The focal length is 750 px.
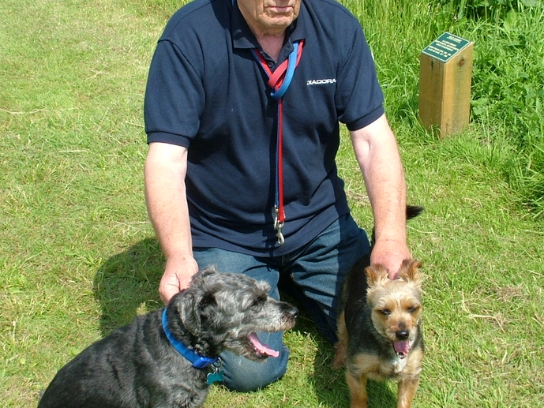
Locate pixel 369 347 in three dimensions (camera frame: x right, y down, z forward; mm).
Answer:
(489, 724, 3760)

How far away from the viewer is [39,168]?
6.19 meters

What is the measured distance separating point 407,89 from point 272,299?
374cm

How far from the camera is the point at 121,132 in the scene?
6765 millimetres

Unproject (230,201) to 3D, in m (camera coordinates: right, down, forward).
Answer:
(-0.23, -0.01, 4.10)

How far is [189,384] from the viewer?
10.8 ft

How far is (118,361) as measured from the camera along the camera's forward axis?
3.37 metres

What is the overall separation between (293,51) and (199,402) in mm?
1815

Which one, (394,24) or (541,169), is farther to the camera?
(394,24)

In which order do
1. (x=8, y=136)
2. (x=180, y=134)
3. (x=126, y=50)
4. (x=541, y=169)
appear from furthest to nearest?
(x=126, y=50)
(x=8, y=136)
(x=541, y=169)
(x=180, y=134)

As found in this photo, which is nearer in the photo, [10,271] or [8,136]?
[10,271]

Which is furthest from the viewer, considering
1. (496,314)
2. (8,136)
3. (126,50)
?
(126,50)

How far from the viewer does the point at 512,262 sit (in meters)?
5.00

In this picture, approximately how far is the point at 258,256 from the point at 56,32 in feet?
18.6

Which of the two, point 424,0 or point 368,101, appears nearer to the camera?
point 368,101

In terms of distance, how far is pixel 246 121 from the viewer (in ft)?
12.9

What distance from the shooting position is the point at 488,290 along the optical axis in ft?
15.7

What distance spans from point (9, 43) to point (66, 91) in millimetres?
1555

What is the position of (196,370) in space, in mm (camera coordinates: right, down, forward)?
(-337, 740, 3312)

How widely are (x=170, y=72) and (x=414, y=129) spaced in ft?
10.6

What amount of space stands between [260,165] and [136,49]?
488cm

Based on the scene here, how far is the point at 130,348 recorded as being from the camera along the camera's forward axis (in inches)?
133

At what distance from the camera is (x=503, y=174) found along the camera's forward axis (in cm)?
586
